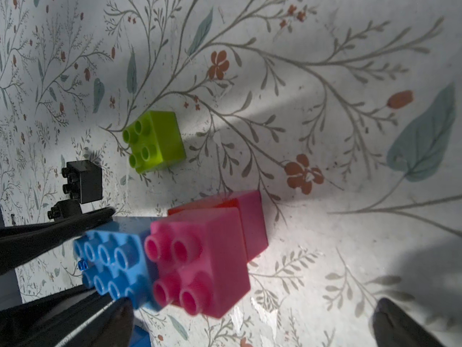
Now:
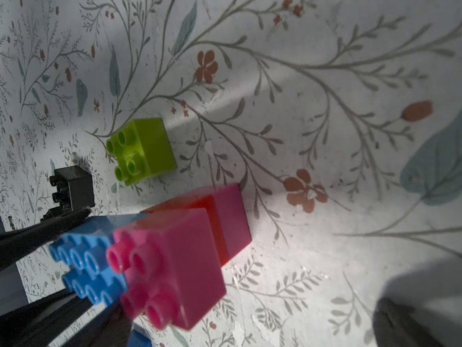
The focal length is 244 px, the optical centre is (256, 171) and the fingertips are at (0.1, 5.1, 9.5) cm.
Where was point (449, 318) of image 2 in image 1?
[430, 283]
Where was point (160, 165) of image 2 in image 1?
[171, 155]
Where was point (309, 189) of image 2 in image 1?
[308, 172]
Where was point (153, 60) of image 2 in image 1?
[170, 59]
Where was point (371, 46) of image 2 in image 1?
[362, 45]
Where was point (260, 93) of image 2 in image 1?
[266, 87]
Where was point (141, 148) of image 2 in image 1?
[155, 137]
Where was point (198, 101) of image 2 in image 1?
[209, 96]
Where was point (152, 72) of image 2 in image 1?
[168, 70]
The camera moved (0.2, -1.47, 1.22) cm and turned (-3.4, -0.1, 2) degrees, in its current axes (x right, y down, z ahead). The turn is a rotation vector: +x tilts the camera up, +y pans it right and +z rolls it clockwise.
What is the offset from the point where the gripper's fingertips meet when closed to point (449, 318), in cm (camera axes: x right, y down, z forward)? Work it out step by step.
In image 1: (430, 283)
Lens distortion: small
With the camera's turn undone = (430, 283) rotated by (3.4, 0.1, -2) degrees = (430, 260)
Shift in y = 260 - 318 = -58 px
Pixels from centre = 260 - 171 = 89 px
Depth = (focal length · move down - pixels from centre · move ahead) / shift = (244 · (-1.47) - 89 · 1.22) / (-58) = (-358.68 - 108.58) / (-58) = -467.26 / (-58) = 8.1 cm
Right of the camera ≈ 6.4 cm
Down from the camera ≈ 4.5 cm
From the fingertips = (right, down, depth) - fingertips = (6.4, 4.5, 8.1) - (0.1, 5.1, 9.5) = (6.3, -0.6, -1.4) cm
Between the fingers? no
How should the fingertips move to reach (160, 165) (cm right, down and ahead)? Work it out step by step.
In image 1: (171, 155)
Lens distortion: small
With the camera's turn undone = (171, 155) rotated by (3.4, 0.1, -2) degrees = (170, 143)
Shift in y = 143 - 165 = -22 px
Pixels from centre = 143 - 171 = -28 px
Depth = (focal length · move down - pixels from centre · move ahead) / shift = (244 · (-1.47) - (-28) · 1.22) / (-22) = (-358.68 - (-34.16)) / (-22) = -324.52 / (-22) = 14.8 cm
Right of the camera = (x - centre x) · depth / focal length = (160 - 256) · 14.8 / 244 = -5.8 cm
Down from the camera = (y - centre y) · depth / focal length = (165 - 171) · 14.8 / 244 = -0.4 cm
From the fingertips = (right, down, depth) - fingertips = (-5.8, -0.4, 14.8) - (0.1, 5.1, 9.5) = (-5.9, -5.5, 5.3) cm
Between the fingers? no
